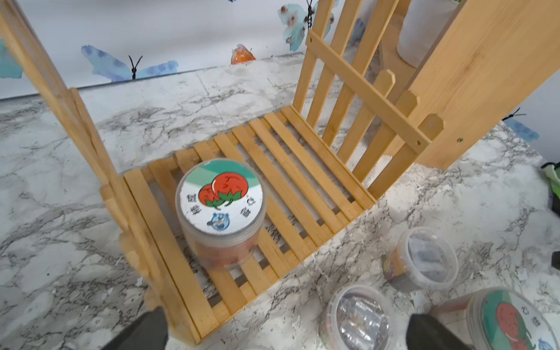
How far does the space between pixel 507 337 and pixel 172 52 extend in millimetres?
573

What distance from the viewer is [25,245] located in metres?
0.29

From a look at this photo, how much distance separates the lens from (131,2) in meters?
0.39

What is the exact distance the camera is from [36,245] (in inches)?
11.40

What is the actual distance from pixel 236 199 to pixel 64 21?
1.171 feet

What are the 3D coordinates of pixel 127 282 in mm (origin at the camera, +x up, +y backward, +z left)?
(-110, -286, 165)

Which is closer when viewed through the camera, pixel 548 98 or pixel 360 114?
pixel 360 114

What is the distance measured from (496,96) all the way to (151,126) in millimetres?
492

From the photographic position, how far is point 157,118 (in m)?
0.41

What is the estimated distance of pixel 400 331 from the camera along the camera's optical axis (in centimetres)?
31.0

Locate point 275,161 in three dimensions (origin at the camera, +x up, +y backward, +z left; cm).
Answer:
(1.9, -40.0, 0.5)

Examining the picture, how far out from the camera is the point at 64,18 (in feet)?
1.19

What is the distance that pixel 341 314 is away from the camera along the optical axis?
251 mm

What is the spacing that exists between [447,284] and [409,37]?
1.303ft

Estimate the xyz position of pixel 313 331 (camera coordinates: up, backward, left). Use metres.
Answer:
(-0.167, -0.293, -0.038)

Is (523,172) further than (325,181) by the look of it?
Yes

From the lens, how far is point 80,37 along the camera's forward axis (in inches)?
15.16

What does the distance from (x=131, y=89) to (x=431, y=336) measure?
488 mm

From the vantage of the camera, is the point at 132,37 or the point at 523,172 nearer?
the point at 132,37

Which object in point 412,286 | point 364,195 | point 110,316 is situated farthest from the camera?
point 364,195

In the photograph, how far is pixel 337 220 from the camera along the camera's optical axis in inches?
13.75

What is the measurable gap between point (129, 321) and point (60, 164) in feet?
0.70

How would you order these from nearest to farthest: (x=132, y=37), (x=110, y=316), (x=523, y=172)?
1. (x=110, y=316)
2. (x=132, y=37)
3. (x=523, y=172)
